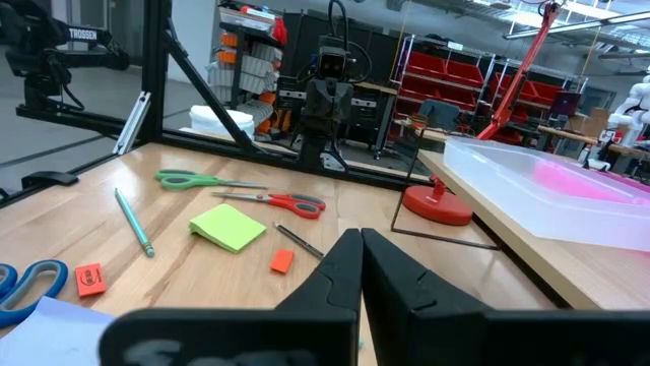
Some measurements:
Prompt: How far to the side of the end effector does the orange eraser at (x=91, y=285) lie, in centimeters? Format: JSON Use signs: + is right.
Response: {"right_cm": -22.8}

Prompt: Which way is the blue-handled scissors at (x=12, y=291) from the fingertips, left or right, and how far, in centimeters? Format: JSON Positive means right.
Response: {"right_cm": -27.2}

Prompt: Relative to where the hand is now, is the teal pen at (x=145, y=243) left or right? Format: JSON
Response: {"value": "left"}

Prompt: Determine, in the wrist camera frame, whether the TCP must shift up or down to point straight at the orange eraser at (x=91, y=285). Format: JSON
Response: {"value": "down"}

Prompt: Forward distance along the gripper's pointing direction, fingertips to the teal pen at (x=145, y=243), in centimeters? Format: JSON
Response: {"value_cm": 23.4}

